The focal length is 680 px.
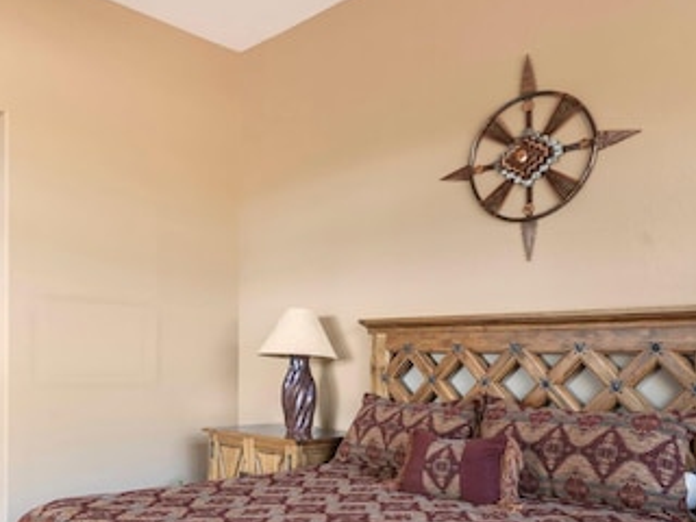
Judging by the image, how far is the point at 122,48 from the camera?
4.53 m

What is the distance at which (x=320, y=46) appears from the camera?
4.57 m

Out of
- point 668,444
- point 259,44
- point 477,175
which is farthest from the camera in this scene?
point 259,44

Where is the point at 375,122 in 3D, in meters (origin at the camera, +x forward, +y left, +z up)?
(4.15, -0.17, 0.81)

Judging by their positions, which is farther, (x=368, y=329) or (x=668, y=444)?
(x=368, y=329)

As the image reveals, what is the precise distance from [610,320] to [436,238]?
3.70 ft

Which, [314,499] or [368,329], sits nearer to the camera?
[314,499]

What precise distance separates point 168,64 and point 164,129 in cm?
45

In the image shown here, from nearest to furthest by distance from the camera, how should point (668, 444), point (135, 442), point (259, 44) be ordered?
point (668, 444), point (135, 442), point (259, 44)

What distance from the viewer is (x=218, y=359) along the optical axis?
4.77 meters

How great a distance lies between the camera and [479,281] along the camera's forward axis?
3.50 metres

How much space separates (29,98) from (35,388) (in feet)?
5.43

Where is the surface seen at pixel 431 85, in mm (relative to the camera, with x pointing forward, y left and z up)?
(3863, -467, 952)

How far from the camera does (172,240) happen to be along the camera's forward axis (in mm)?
4636

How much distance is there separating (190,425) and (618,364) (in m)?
2.89

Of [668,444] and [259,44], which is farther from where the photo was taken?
[259,44]

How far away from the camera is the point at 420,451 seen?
275cm

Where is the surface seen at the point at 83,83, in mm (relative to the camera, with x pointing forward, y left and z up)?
(4310, 1603, 1058)

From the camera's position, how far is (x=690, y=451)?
2533mm

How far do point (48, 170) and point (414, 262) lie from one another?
2199 mm

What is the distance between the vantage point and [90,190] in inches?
167

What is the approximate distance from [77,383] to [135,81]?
197cm

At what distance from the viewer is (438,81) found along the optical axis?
383 cm
